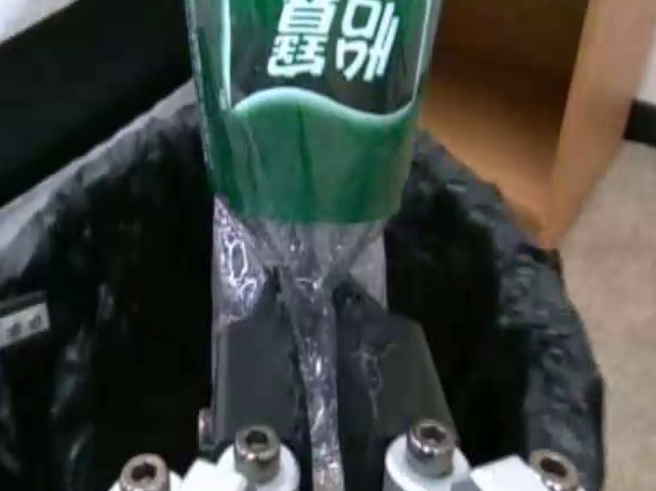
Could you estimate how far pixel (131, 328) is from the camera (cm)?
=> Estimated at 31.9 centimetres.
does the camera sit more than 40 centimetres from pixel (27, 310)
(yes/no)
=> no
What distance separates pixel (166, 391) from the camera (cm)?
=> I'd estimate 34.0 centimetres.
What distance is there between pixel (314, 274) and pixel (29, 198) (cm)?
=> Roughly 58.6 centimetres.
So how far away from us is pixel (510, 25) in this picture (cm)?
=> Depth: 102.0 centimetres.
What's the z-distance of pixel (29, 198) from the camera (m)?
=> 0.606 metres.
